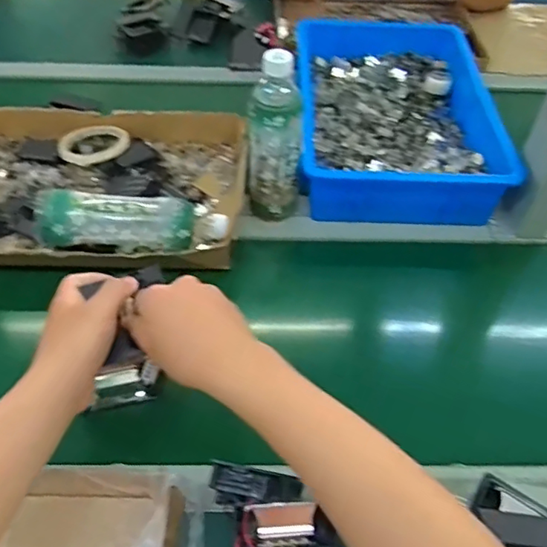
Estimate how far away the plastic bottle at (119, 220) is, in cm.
67.5
